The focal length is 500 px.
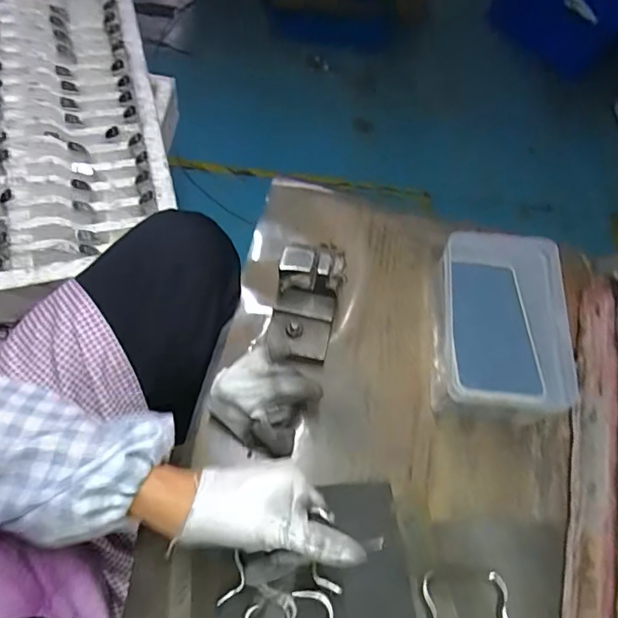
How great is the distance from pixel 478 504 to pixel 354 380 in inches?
6.42

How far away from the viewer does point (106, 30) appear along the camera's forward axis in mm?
824

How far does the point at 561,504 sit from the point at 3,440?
0.48 m

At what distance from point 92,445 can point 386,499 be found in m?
0.26

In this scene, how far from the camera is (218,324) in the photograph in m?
0.50

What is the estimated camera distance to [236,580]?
1.337ft

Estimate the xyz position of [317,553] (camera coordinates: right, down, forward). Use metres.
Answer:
(0.005, 0.150, 0.311)

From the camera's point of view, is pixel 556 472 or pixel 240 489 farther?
pixel 556 472

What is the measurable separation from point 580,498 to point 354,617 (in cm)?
23.3

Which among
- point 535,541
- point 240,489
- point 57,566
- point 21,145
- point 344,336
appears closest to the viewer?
point 240,489

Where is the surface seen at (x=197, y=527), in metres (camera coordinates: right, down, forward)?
(-0.072, 0.140, 0.326)

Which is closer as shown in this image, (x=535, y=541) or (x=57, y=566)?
(x=57, y=566)

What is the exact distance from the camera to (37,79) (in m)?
0.72

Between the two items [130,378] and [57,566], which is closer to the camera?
[57,566]

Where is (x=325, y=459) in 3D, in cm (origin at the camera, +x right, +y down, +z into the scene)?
(1.5, 14.1, 47.4)

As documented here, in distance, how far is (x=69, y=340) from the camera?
0.45 metres

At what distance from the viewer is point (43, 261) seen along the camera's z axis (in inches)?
24.03

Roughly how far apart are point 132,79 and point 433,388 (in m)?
0.62

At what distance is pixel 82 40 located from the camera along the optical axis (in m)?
0.82

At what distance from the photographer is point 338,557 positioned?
1.020ft

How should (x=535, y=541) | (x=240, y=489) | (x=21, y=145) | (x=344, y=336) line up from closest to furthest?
(x=240, y=489), (x=535, y=541), (x=344, y=336), (x=21, y=145)

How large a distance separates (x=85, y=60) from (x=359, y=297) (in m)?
0.59

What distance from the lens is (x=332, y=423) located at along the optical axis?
19.43 inches
